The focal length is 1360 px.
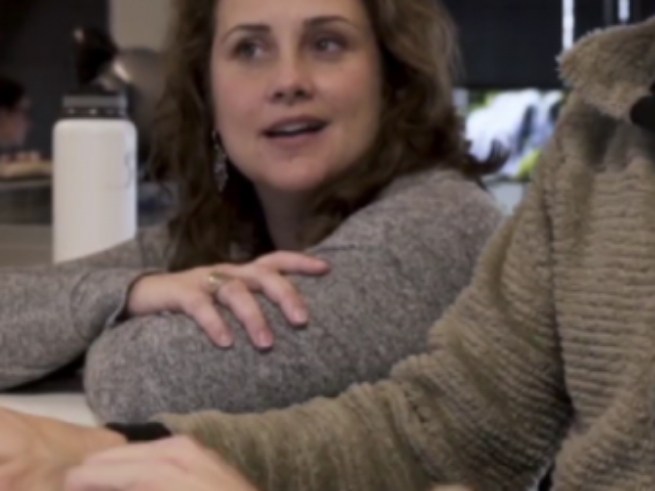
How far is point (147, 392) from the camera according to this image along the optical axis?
4.00 ft

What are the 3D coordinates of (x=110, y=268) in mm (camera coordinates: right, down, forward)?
(-232, 24, 1513)

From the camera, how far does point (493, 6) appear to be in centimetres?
620

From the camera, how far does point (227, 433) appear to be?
40.0 inches

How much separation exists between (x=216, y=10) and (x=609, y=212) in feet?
2.39

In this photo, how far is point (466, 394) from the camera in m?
1.10

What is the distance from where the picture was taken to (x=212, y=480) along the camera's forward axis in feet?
2.63

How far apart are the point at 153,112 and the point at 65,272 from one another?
1.11 ft

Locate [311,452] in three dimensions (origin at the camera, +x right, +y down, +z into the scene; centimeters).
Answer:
(-1, 15, 104)

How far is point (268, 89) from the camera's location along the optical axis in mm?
1502

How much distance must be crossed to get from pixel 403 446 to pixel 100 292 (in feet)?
1.36

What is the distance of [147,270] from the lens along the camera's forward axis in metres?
1.49

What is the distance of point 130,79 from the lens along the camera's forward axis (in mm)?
2250

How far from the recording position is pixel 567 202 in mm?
1068

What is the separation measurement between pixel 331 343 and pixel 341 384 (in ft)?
0.13

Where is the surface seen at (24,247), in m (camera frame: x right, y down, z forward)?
(-0.47, 0.00, 2.21)

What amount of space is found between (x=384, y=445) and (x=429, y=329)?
205 mm

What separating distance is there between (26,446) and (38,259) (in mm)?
1171
